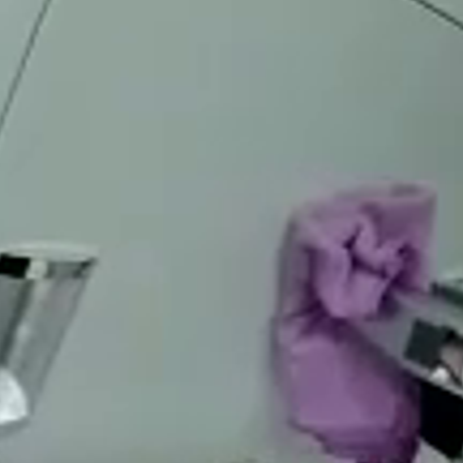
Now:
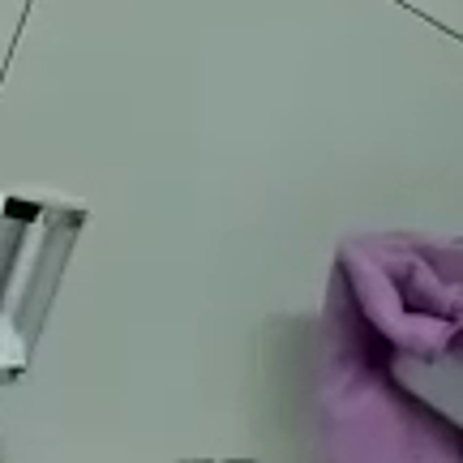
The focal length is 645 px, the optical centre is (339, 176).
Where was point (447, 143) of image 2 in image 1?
[462, 147]
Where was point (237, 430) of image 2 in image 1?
[239, 437]
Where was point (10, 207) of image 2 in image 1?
[13, 263]
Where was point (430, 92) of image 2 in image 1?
[452, 98]
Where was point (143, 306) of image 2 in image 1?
[153, 339]
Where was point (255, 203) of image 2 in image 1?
[272, 226]
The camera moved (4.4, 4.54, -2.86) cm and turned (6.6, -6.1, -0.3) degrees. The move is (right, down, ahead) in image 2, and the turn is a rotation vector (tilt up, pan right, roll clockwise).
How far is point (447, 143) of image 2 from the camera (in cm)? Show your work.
In image 1: (462, 147)
Lens distortion: small
With the camera's turn undone = (462, 147) rotated by (-6.6, 6.1, 0.3) degrees = (535, 223)
Parallax in x = 535 - 447 = 88 px
Pixels from centre = 535 - 339 = 196 px
Depth = (focal length * move right - pixels from centre * move ahead) / parallax = (645 * 4.4 - 196 * (-2.86)) / 88 = (2838 - (-560.56)) / 88 = 3398.56 / 88 = 38.6 cm
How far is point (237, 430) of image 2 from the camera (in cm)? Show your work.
In image 1: (239, 437)
Lens distortion: too large to triangulate
Depth: about 41.7 cm
